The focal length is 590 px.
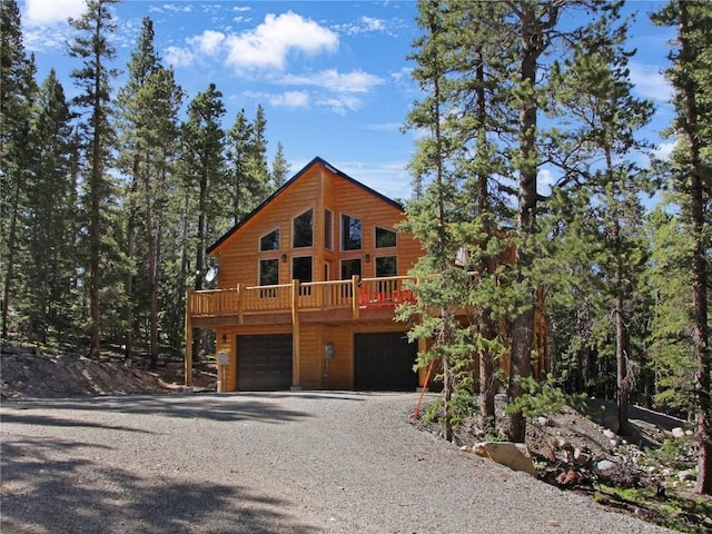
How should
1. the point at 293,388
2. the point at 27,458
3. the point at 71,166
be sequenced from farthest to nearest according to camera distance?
the point at 71,166, the point at 293,388, the point at 27,458

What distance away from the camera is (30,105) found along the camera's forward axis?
31984 mm

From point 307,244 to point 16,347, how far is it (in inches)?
425

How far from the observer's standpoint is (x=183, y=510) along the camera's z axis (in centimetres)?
546

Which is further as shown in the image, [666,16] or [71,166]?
[71,166]

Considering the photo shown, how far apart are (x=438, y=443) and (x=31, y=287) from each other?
28396mm

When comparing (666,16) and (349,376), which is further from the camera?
(349,376)

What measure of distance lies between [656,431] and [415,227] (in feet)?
47.7

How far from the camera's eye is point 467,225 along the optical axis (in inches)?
445

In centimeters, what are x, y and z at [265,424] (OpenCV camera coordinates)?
(-154, 267, 1009)

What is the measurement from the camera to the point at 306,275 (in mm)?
21375

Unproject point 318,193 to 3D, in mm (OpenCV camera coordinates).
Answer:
(-1343, -2666, 21391)

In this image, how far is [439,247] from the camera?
11.7 metres

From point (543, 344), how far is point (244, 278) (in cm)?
1198

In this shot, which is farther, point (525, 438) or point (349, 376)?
point (349, 376)

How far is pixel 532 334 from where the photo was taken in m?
11.8

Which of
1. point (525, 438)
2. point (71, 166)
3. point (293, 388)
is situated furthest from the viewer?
point (71, 166)

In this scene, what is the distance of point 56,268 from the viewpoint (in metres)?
34.2

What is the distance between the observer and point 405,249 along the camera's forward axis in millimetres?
20625

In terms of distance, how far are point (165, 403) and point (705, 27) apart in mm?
15133

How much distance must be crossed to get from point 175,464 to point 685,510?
365 inches

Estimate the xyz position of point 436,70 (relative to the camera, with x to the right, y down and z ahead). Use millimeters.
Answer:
(1557, -3791, 11461)

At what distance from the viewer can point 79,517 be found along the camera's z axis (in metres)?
4.93
